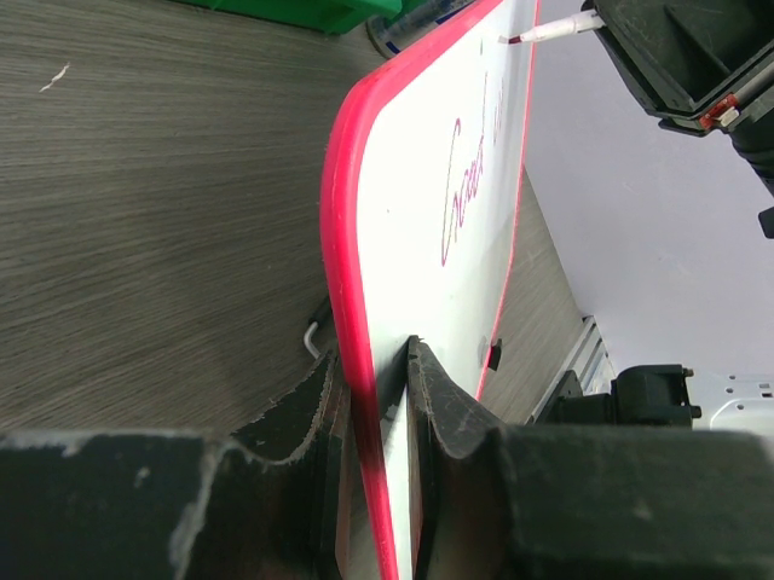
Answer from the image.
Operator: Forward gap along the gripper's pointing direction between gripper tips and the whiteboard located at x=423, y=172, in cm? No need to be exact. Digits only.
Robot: 3
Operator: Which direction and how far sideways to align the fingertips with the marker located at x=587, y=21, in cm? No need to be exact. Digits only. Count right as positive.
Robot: 11
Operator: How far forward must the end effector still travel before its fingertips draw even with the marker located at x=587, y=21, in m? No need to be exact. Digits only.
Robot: 0.19
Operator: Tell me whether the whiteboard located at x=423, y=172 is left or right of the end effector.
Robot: right
